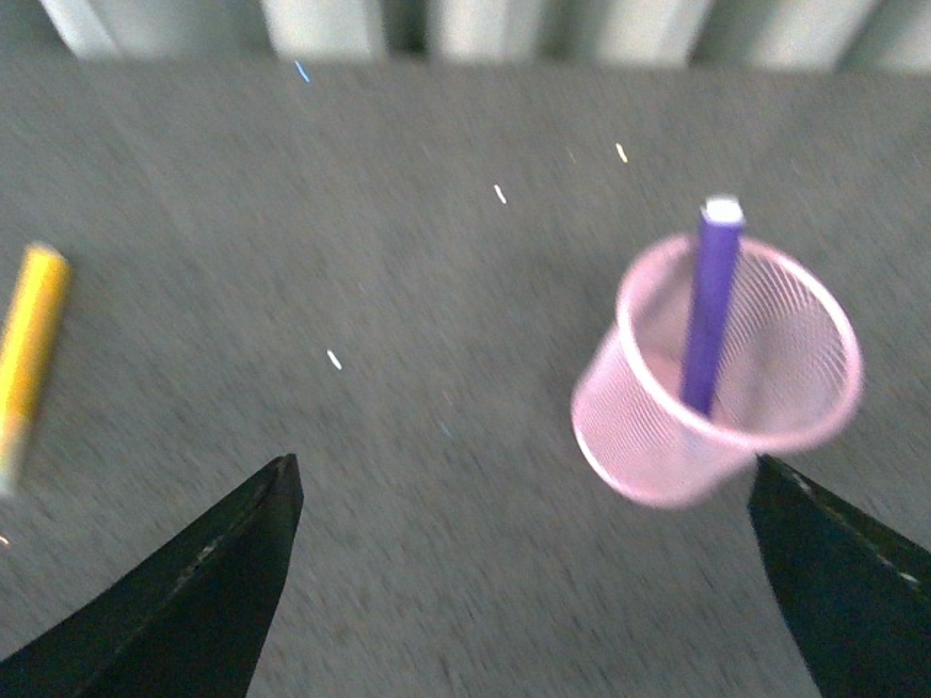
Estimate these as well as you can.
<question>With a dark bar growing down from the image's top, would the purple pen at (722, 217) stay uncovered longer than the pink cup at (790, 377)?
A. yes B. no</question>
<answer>B</answer>
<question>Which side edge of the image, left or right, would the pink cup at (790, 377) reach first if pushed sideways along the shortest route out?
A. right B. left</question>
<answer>A</answer>
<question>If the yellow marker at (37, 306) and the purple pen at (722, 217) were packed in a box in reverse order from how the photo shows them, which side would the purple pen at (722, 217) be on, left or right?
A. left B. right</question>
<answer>A</answer>
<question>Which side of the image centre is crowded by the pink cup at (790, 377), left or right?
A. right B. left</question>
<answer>A</answer>
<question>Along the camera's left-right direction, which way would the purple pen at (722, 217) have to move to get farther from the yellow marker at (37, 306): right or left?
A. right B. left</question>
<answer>A</answer>
